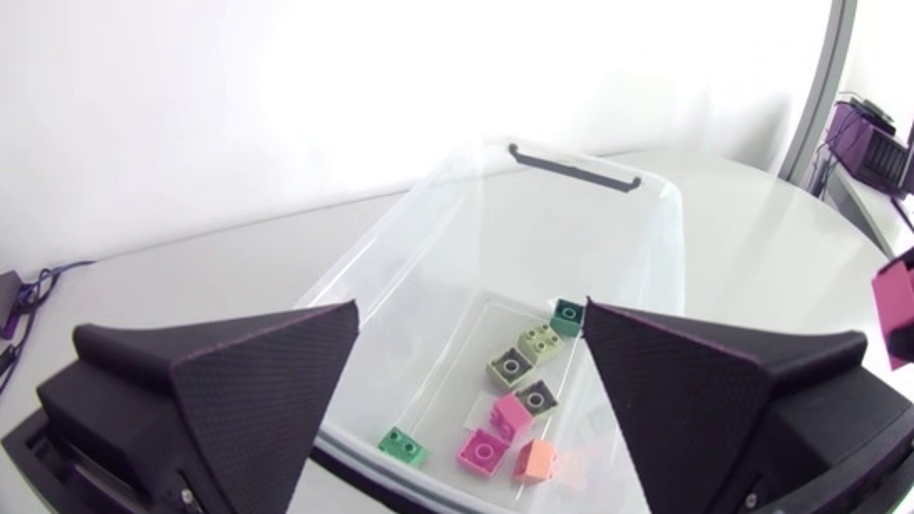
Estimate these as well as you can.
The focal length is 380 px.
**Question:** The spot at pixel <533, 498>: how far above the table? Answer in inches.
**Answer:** 0.0 inches

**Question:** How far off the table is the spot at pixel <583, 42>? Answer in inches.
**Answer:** 8.6 inches

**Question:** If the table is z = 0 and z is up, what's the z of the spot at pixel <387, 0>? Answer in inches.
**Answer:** 11.1 inches

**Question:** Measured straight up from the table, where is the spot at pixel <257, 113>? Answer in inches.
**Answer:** 6.4 inches

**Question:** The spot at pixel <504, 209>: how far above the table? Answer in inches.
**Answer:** 4.3 inches

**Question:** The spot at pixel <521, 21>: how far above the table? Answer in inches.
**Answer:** 9.8 inches

